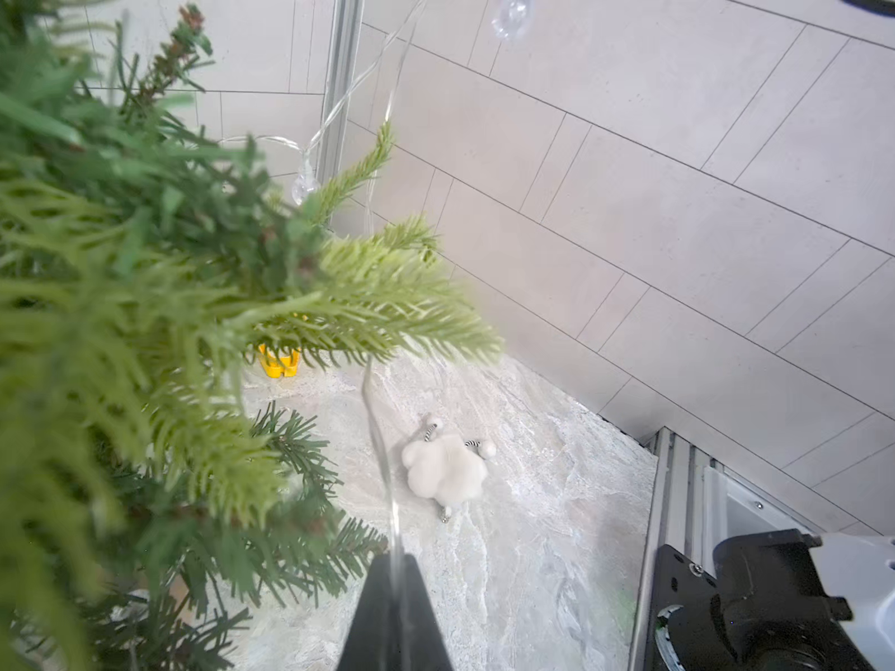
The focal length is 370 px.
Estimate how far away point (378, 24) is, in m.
0.593
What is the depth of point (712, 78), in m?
0.410
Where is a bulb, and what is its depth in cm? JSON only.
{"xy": [512, 22], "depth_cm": 49.1}
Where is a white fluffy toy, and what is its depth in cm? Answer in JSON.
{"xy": [448, 471], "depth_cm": 38.8}
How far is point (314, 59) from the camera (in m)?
0.576
